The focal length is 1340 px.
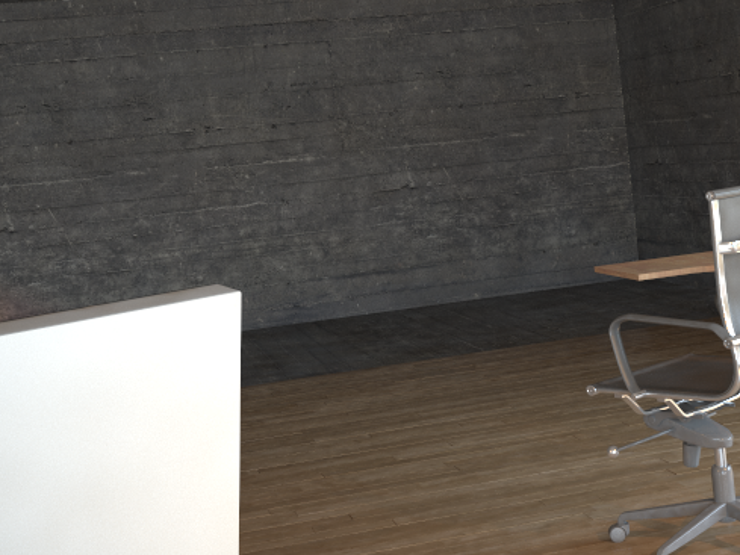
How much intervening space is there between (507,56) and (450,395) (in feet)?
15.8

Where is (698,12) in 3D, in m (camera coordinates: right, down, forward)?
(2.34, -1.88, 9.26)

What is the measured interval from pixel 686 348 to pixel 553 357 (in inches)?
27.7

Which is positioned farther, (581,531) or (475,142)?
(475,142)

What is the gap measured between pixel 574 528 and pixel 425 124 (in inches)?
262

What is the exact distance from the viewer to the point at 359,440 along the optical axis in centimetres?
570

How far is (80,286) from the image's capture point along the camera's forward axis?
33.0ft

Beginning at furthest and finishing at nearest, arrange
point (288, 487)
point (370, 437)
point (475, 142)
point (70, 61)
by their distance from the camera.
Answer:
1. point (475, 142)
2. point (70, 61)
3. point (370, 437)
4. point (288, 487)

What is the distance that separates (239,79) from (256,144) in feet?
1.68

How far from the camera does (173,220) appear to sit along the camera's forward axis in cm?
1017

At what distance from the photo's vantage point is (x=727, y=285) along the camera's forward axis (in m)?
3.48

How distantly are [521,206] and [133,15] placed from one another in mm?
3370

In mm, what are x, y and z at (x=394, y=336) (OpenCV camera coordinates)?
(168, 390, 9154)

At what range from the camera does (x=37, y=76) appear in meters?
9.89

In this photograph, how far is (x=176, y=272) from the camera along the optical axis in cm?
1020

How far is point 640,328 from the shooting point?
7781mm

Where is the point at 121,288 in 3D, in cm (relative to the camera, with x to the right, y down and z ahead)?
(-183, 6, 1013)

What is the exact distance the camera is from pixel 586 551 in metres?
3.91

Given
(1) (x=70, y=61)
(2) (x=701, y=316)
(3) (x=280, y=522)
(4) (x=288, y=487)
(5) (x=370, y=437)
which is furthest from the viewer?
(1) (x=70, y=61)

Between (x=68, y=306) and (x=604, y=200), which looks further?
(x=604, y=200)

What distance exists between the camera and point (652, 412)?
3.84 metres

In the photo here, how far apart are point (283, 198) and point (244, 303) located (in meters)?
0.84

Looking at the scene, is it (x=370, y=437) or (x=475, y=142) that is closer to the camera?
(x=370, y=437)
